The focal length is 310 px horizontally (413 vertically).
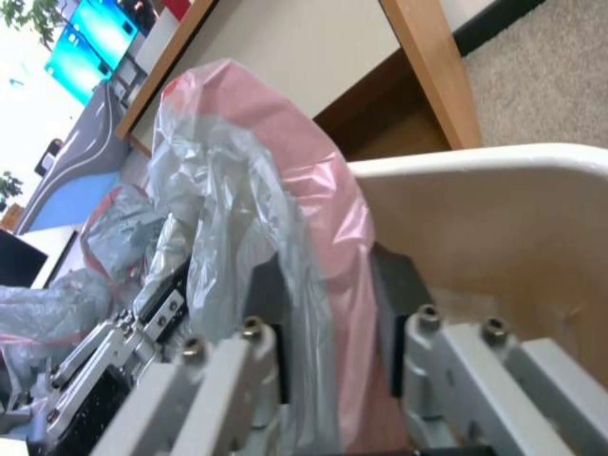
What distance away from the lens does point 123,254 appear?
923mm

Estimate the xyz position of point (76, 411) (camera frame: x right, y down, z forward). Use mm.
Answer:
(-114, 69, 154)

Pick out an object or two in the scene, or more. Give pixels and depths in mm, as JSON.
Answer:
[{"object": "bag", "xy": [240, 165], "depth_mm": 139}]

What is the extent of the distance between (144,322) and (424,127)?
538mm

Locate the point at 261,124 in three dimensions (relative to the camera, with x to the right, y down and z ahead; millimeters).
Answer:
(-20, -35, 140)

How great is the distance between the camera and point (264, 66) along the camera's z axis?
1.225 feet

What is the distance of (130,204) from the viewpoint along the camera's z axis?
979 millimetres

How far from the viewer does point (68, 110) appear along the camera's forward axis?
5130 mm

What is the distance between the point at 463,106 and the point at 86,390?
0.523 metres

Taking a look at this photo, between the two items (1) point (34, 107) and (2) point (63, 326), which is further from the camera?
(1) point (34, 107)

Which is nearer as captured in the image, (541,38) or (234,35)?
(234,35)

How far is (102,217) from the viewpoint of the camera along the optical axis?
928mm

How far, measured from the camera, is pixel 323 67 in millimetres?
364

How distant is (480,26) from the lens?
638 millimetres

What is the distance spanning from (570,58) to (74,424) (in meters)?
0.727

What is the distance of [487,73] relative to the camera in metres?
0.620

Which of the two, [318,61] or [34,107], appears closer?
[318,61]

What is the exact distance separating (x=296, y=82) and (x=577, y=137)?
42.1cm
